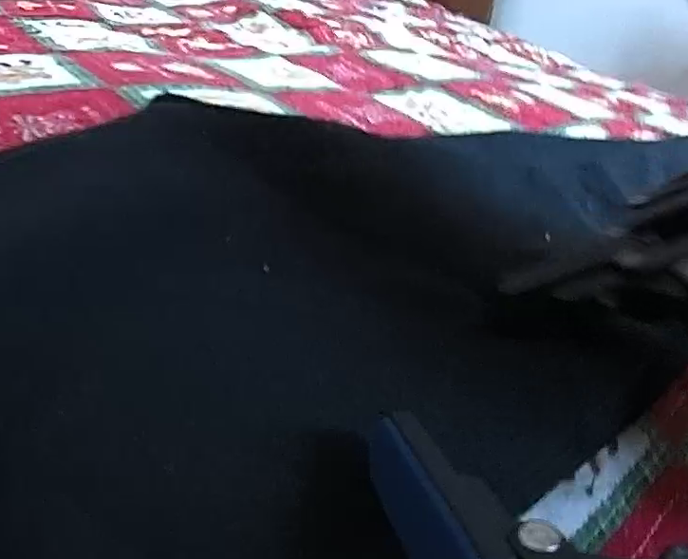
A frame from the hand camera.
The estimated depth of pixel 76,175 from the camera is 14.5 cm.
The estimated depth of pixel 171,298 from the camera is 13.1 cm.
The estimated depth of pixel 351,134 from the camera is 20.8 cm.
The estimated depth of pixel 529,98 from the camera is 46.2 cm.
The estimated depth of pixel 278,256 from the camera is 15.7 cm.
